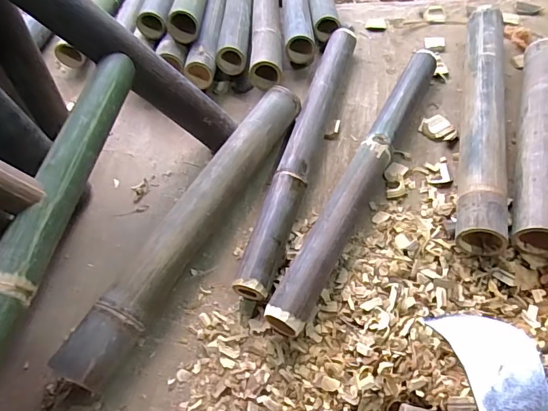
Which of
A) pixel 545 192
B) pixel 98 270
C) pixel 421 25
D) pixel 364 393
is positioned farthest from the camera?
pixel 421 25

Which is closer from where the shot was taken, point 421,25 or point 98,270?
point 98,270

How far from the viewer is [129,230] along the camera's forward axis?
0.771 meters

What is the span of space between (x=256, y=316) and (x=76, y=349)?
245 mm

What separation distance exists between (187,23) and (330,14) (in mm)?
323

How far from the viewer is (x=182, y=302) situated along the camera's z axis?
692 millimetres

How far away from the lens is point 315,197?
0.769m

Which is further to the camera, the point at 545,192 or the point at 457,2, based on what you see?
the point at 457,2

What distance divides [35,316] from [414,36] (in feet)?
3.105

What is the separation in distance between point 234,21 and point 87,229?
53.8 centimetres

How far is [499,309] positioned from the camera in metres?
0.606

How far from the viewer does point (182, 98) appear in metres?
0.745

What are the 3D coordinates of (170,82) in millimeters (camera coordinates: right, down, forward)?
(-170, -205, 726)

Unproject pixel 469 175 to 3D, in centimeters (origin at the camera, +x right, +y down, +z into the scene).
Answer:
(31.6, -4.9, 67.6)

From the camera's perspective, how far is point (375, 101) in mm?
882

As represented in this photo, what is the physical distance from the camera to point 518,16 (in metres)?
0.973

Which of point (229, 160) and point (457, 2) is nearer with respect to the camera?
point (229, 160)

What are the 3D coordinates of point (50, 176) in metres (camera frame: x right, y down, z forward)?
(-0.275, -0.036, 0.553)

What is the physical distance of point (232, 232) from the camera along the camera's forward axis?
0.751 metres

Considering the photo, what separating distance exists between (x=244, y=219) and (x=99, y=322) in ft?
0.913

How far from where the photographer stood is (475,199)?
638 millimetres

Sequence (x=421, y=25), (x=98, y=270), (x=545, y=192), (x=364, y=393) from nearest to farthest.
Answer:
(x=364, y=393) < (x=545, y=192) < (x=98, y=270) < (x=421, y=25)

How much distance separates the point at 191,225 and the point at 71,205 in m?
0.177
